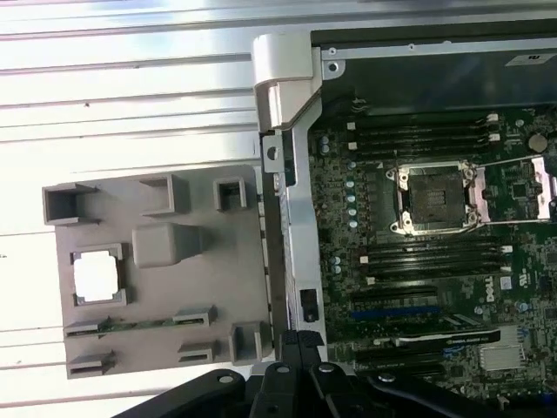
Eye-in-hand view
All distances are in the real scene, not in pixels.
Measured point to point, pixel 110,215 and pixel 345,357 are 11.3 inches apart.
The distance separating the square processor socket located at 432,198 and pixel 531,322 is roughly 6.6 inches.
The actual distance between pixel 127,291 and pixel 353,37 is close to 12.5 inches.
